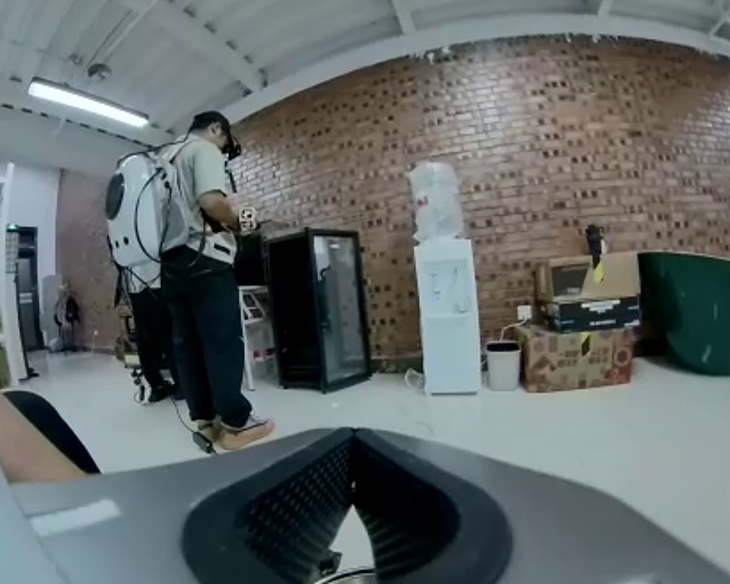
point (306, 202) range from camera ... 207.9 centimeters.
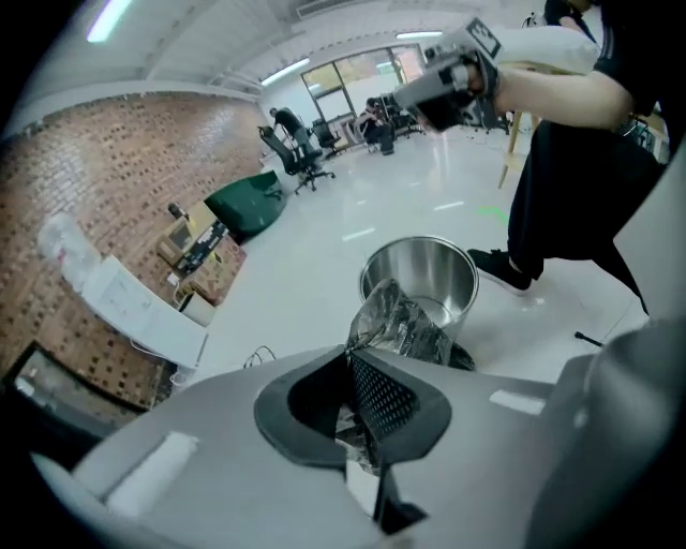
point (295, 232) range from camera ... 142.5 centimeters.
